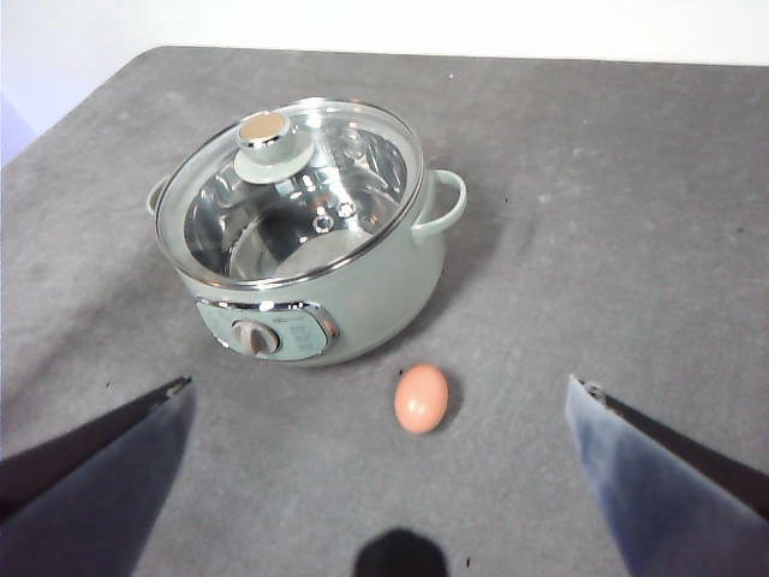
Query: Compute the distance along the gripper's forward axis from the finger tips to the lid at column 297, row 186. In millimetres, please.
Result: 425 millimetres
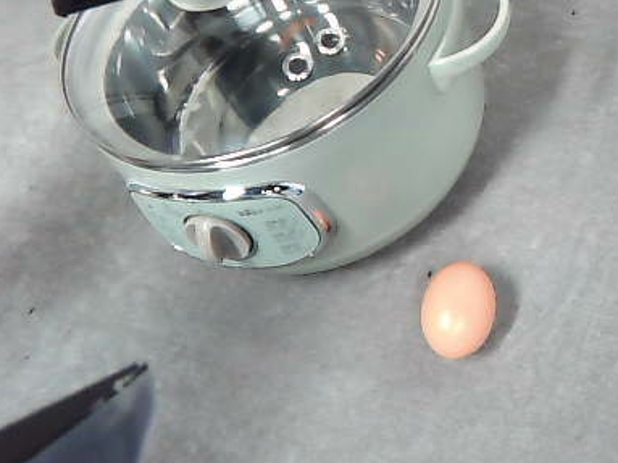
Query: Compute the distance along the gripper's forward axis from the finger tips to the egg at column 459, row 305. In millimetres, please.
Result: 254 millimetres
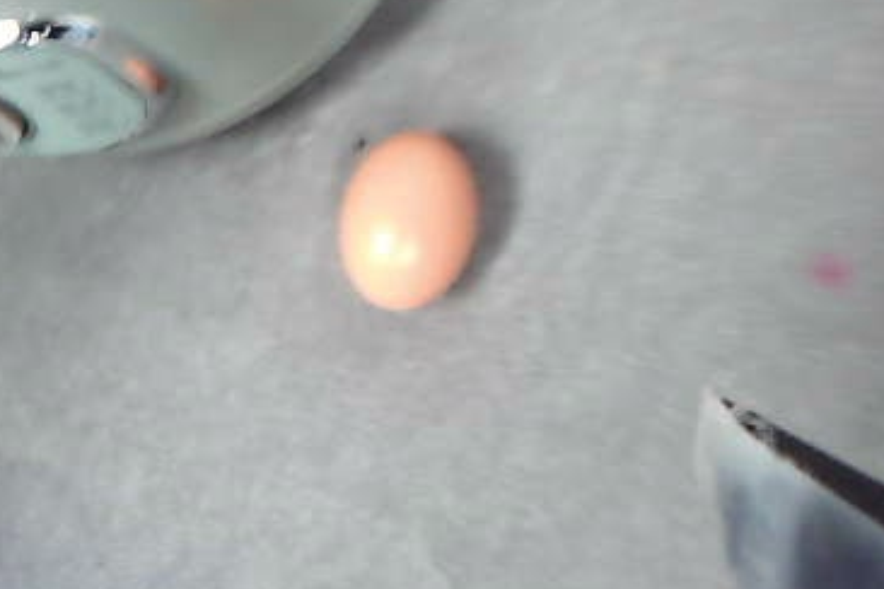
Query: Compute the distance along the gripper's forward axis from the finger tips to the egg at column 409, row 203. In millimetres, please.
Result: 202 millimetres
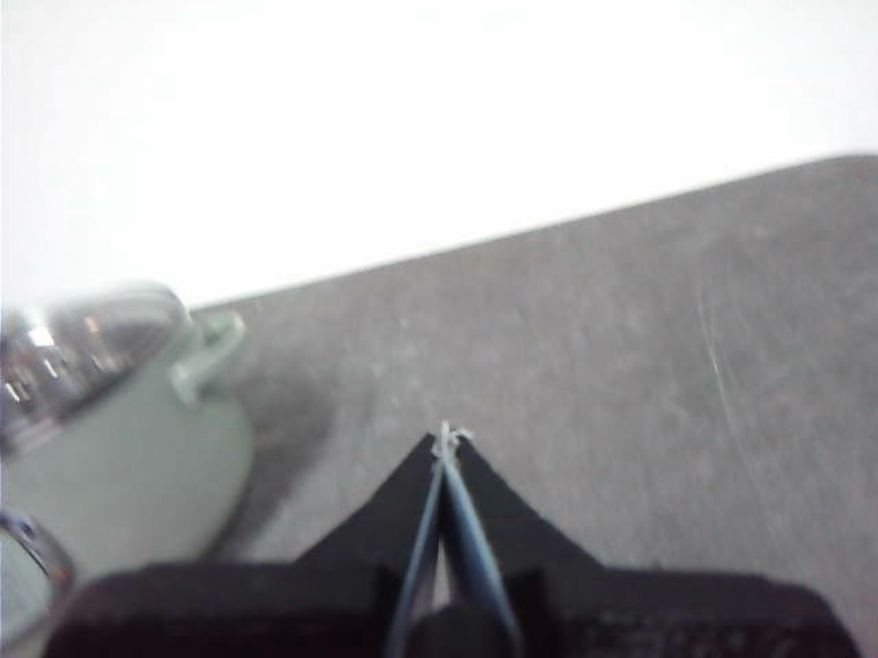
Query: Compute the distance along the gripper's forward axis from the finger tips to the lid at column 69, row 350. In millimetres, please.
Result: 301 millimetres
